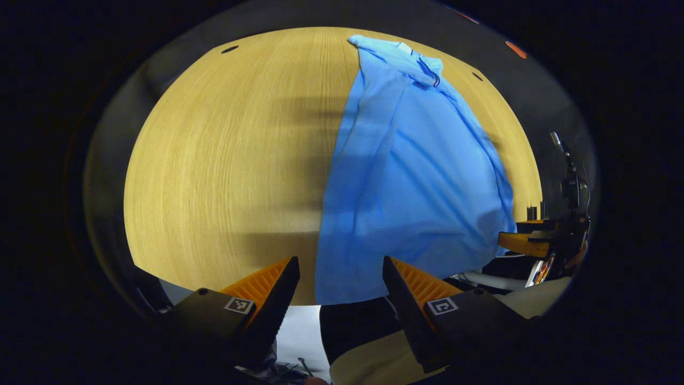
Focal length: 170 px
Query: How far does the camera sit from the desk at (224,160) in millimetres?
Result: 179 mm
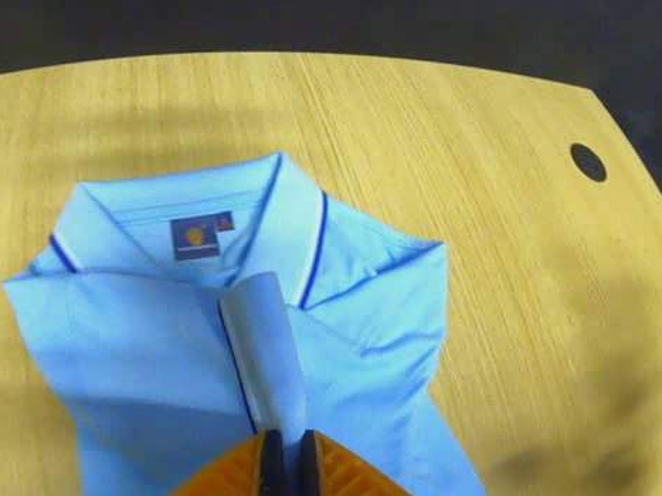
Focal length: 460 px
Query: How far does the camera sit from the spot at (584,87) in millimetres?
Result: 550 mm
